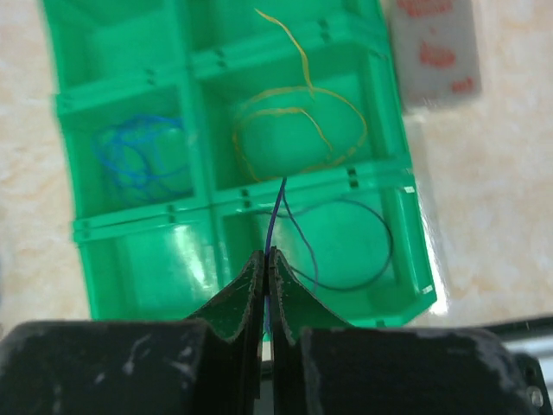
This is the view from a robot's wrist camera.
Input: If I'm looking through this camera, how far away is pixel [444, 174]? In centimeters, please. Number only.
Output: 32.8
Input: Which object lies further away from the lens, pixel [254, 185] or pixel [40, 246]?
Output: pixel [40, 246]
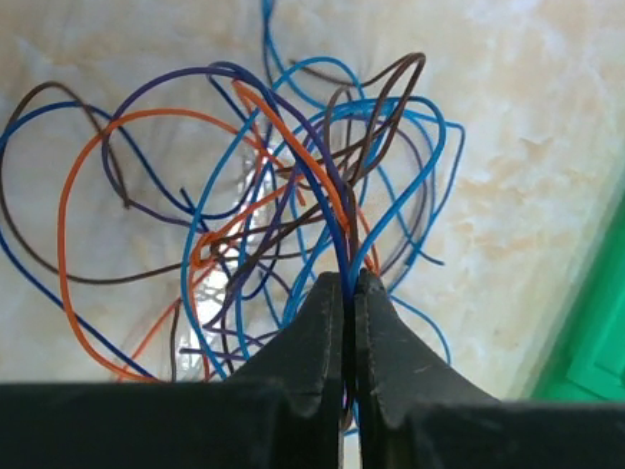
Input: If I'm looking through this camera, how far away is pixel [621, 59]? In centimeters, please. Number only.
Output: 31.4
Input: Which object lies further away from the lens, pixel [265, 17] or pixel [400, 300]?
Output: pixel [400, 300]
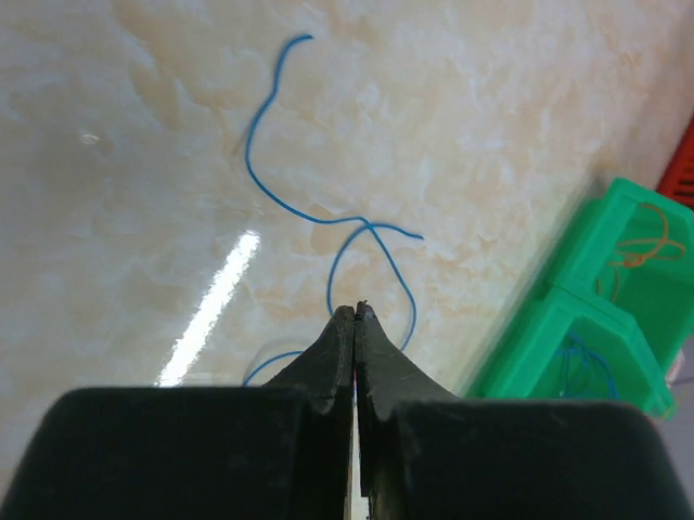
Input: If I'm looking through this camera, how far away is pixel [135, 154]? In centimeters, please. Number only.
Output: 18.0
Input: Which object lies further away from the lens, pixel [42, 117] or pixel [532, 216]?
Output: pixel [532, 216]
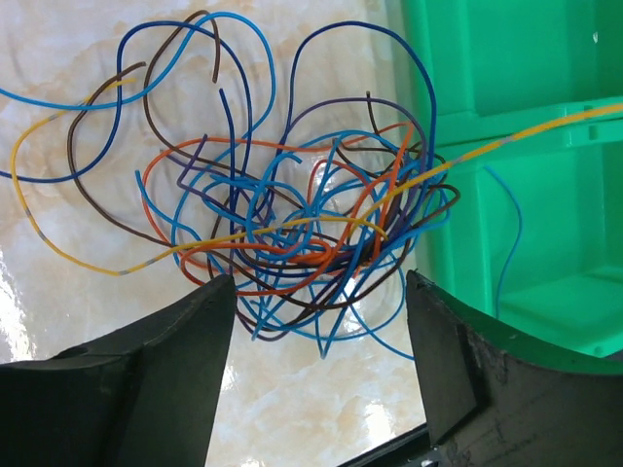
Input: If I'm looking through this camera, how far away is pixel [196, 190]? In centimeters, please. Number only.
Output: 19.5
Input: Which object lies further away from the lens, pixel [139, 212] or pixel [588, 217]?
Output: pixel [588, 217]
